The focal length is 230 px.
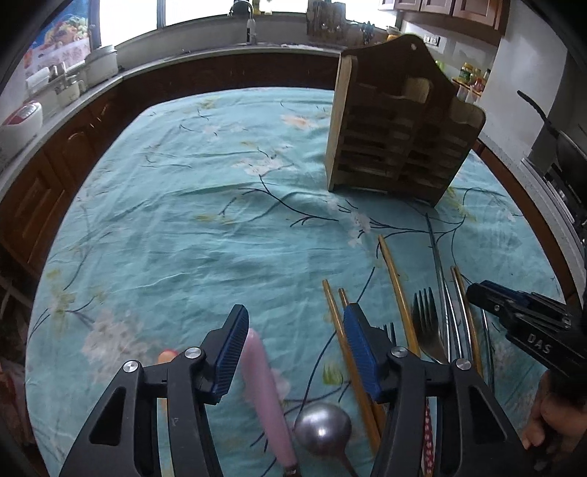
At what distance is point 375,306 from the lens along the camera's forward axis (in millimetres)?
162

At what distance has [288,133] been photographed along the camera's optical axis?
29.4 cm

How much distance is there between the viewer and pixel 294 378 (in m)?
0.131

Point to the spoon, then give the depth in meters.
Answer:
(323,426), 0.111 meters

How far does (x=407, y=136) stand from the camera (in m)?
0.172

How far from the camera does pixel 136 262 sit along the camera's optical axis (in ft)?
0.532

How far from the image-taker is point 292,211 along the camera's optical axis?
20.5 centimetres

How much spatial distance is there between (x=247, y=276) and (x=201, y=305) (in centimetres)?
4.1

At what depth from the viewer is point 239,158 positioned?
249 mm

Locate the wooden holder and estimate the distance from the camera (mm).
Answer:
(400, 128), 166 mm

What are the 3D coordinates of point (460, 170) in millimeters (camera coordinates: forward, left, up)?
(311, -297, 147)

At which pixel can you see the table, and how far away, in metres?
(206,228), 0.188 metres

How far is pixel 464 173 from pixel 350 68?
314mm

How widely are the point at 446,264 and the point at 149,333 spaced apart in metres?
0.271

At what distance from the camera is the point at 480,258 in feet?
0.661

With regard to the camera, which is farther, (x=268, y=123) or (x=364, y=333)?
(x=268, y=123)

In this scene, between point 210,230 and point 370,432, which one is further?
point 210,230

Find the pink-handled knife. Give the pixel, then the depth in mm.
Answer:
(264, 389), 121 mm

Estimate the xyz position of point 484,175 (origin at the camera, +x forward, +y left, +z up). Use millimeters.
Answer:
(323, -383, 154)

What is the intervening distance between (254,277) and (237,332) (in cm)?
7.5

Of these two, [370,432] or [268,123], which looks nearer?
[370,432]
